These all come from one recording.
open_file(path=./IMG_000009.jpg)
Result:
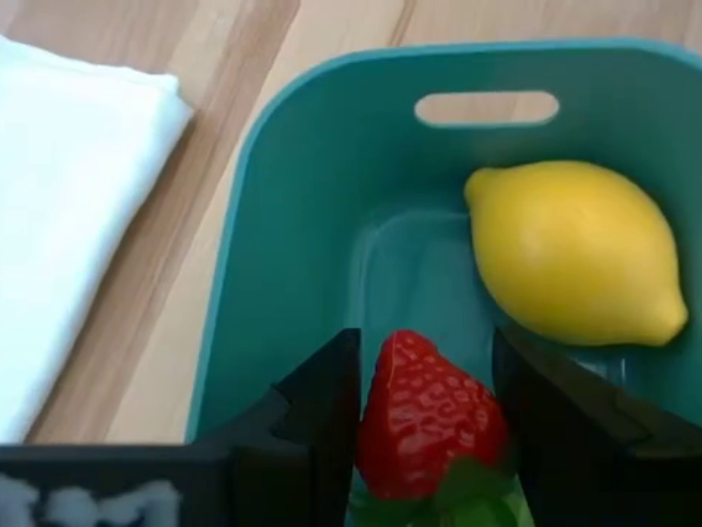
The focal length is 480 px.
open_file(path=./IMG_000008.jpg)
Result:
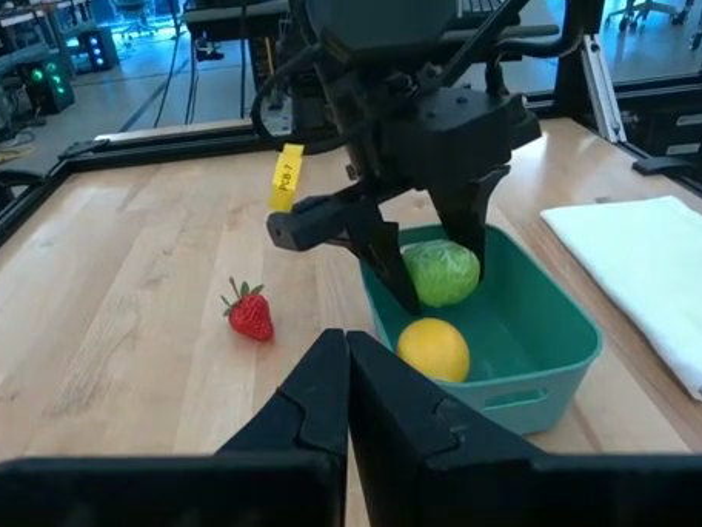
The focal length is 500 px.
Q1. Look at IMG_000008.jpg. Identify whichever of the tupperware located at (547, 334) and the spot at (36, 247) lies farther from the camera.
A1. the spot at (36, 247)

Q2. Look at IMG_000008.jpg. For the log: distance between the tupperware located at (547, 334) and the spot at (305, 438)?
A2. 271 mm

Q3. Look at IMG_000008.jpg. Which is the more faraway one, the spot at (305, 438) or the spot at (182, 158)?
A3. the spot at (182, 158)

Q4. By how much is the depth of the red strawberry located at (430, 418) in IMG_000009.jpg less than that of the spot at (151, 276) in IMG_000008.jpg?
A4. 364 mm

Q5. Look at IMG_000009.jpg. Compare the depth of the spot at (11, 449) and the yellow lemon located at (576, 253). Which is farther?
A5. the yellow lemon located at (576, 253)

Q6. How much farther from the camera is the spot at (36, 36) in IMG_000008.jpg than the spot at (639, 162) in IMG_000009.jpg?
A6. 4101 mm

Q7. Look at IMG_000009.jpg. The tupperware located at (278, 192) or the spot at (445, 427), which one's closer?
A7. the spot at (445, 427)

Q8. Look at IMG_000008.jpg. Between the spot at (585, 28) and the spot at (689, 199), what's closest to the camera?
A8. the spot at (689, 199)

